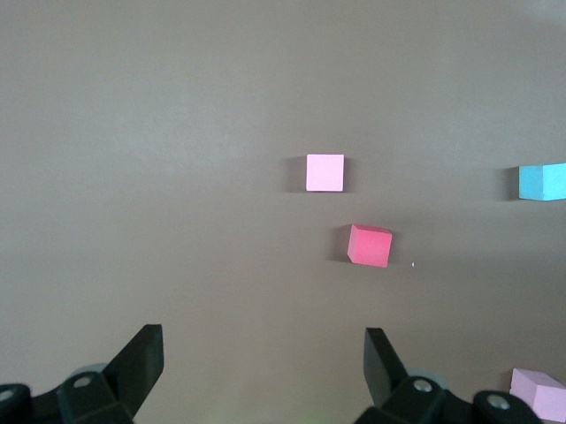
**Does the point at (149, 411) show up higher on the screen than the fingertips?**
No.

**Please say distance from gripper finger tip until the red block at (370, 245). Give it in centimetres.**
Approx. 44.5 cm.

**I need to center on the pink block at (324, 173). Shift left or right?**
Right.

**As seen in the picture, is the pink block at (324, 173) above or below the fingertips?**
Above.

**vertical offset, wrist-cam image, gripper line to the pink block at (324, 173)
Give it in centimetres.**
9.6 cm up.

